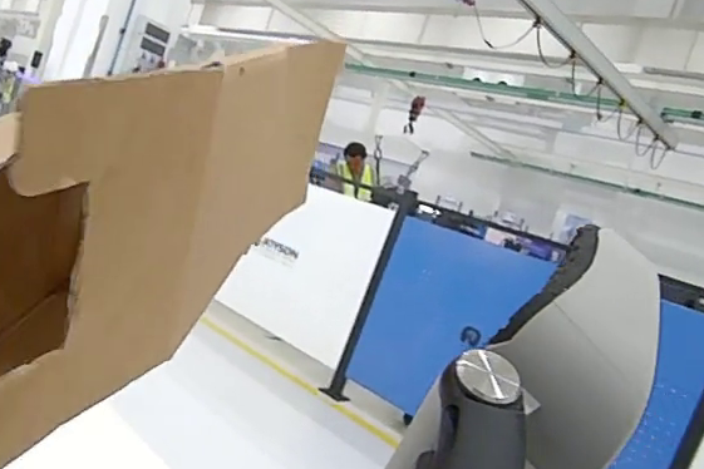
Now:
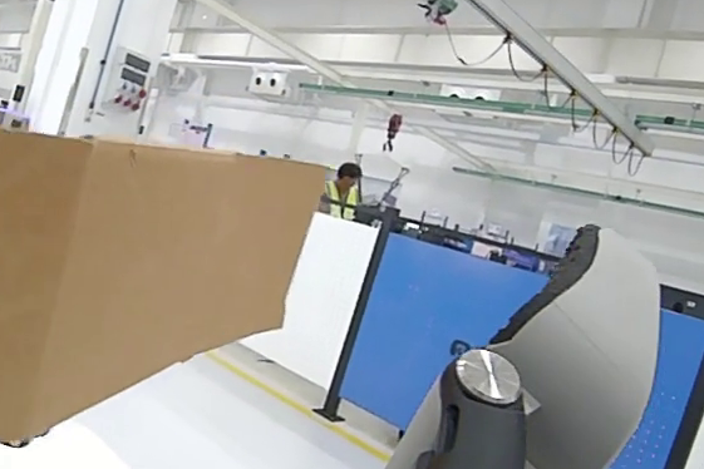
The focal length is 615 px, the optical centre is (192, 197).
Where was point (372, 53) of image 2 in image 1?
[395, 32]
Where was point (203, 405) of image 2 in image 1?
[210, 379]
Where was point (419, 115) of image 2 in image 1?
[440, 98]
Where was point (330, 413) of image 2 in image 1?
[336, 392]
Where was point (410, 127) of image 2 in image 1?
[431, 109]
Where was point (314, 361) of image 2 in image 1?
[322, 341]
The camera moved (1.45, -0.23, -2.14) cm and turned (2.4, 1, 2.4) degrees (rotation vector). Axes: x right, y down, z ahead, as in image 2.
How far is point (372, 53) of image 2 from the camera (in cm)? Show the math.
Match in image 1: (395, 32)
Lens distortion: small
Corrected for the turn = (395, 32) rotated by (-2.4, -1, -2.4) degrees = (375, 52)
Disparity in x = 375 − 372 = 3 px, too small to triangulate
Estimated depth ≈ 555.1 cm
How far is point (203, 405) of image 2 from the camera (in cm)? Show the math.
Match in image 1: (210, 379)
Lens distortion: small
Corrected for the turn = (210, 379) rotated by (-2.4, -1, -2.4) degrees = (208, 407)
Disparity in x = 208 − 203 = 5 px, too small to triangulate
Estimated depth ≈ 258.4 cm
